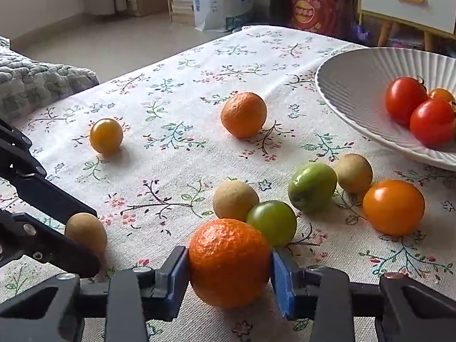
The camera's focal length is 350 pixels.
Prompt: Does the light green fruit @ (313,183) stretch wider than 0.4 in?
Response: yes

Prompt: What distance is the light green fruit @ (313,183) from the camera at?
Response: Approximately 7.7 in.

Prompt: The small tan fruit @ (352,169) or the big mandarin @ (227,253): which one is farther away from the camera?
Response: The small tan fruit is more distant.

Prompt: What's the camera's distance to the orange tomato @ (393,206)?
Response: Around 6.9 in.

